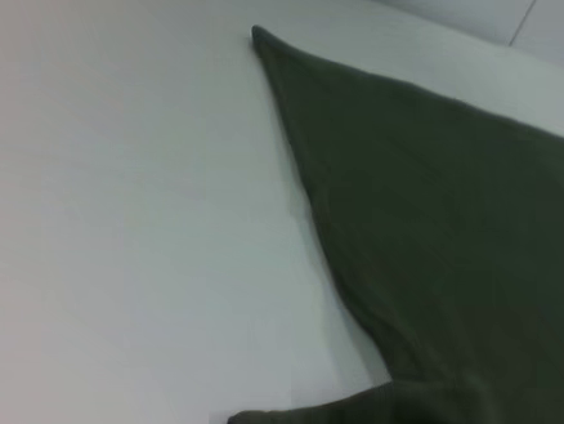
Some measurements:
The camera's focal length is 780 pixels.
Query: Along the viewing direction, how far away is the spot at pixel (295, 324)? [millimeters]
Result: 311 mm
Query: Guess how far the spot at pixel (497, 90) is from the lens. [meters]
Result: 0.788 m
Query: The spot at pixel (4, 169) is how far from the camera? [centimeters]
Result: 32.6 cm
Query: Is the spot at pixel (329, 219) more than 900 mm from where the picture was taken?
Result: no
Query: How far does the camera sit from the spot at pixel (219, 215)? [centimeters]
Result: 36.2 cm
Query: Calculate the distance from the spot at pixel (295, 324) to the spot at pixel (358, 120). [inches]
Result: 10.4 in
